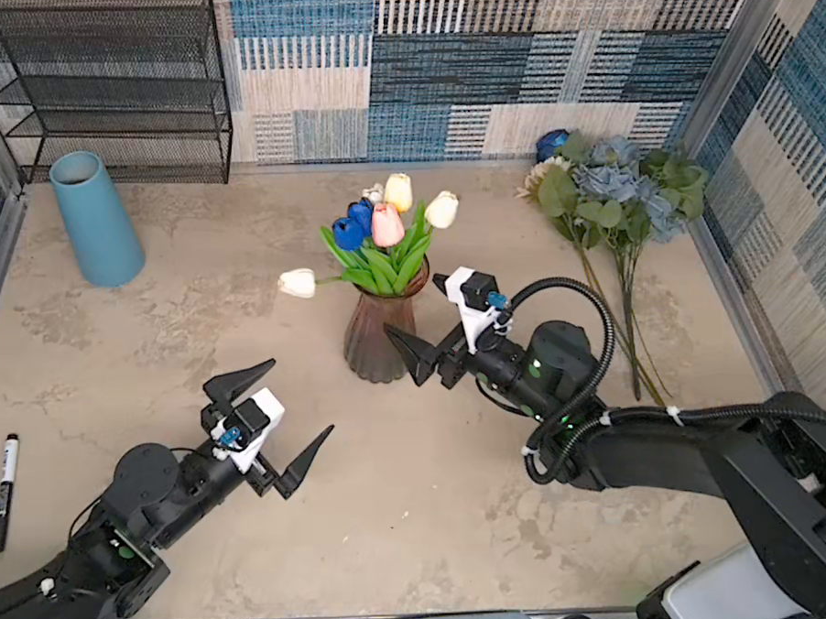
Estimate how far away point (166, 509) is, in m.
0.617
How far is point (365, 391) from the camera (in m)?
0.959
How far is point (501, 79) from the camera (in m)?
1.164
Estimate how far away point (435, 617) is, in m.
0.773
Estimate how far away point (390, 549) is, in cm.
84.1
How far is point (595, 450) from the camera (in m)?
0.658
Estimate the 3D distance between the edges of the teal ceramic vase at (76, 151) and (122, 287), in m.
0.233
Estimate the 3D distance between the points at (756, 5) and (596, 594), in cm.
85.5
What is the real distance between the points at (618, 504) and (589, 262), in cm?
37.9
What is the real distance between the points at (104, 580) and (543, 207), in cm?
85.5
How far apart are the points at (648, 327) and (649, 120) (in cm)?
41.1
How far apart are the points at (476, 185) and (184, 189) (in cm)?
51.3
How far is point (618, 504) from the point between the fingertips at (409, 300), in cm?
36.7
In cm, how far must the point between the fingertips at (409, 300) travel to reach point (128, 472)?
38.6
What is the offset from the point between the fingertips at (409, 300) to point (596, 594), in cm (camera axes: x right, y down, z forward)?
21.1, 33.7, -4.2
